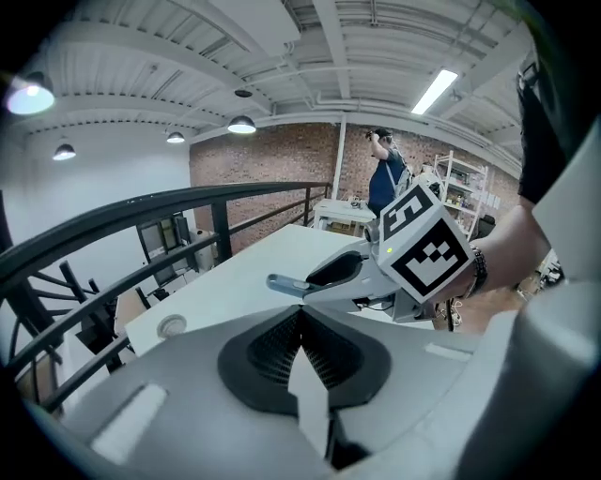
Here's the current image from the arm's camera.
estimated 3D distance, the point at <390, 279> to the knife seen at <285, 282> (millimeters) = 138
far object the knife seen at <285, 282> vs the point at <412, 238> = knife seen at <285, 282>
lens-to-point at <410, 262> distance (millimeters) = 91
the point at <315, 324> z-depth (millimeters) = 85
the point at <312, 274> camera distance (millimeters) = 212
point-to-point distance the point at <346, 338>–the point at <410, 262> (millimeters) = 74
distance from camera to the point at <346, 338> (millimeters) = 60
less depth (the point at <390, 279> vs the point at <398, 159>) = point at <390, 279>
